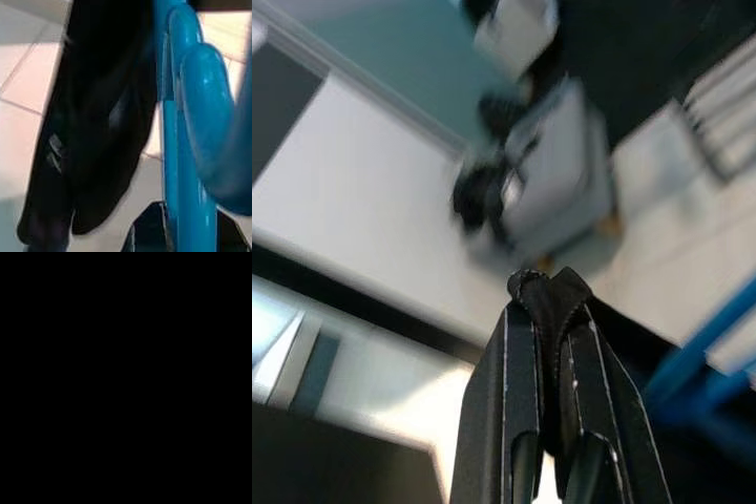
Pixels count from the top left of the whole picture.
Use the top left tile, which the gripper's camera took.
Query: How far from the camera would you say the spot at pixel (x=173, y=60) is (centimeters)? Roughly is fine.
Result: The camera is 9 cm from the spot at pixel (x=173, y=60).
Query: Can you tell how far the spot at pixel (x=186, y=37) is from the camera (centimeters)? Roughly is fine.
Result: Approximately 9 cm.
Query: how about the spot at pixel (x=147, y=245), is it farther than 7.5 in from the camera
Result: No.
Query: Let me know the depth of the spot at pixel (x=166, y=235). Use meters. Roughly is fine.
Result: Roughly 0.08 m from the viewpoint.
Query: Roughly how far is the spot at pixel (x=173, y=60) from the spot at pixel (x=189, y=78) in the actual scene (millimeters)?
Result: It's about 13 mm.
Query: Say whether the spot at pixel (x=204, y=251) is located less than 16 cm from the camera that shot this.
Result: Yes.
